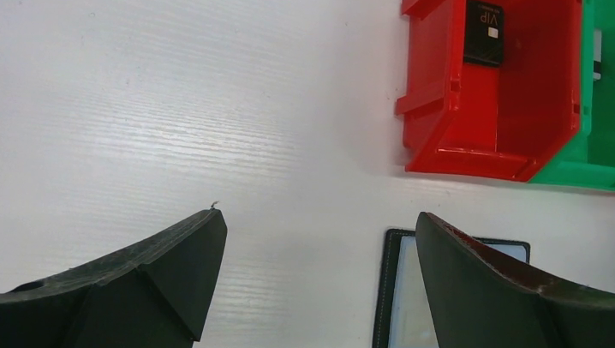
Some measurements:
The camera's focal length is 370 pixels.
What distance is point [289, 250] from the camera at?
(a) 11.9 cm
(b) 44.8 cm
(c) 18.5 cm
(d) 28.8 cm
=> d
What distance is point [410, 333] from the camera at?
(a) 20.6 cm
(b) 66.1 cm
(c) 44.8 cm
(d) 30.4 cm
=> d
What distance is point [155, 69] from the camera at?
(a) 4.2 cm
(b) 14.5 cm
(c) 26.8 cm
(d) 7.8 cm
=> c
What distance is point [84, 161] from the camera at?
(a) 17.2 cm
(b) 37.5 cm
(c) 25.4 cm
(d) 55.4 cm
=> c
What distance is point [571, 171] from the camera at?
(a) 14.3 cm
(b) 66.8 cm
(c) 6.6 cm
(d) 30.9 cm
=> d
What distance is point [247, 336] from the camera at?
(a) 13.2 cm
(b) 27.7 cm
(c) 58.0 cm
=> b
